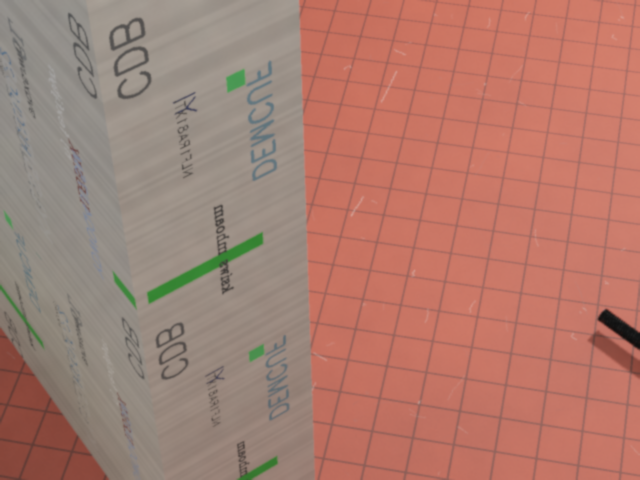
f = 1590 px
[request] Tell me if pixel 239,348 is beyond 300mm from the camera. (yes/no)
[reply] Yes
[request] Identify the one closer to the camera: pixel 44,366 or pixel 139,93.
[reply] Pixel 139,93
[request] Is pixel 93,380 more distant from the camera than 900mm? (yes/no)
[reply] No
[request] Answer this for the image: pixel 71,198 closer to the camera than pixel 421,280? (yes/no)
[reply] Yes
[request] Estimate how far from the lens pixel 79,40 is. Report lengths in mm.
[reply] 359mm
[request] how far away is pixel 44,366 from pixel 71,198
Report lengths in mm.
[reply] 152mm
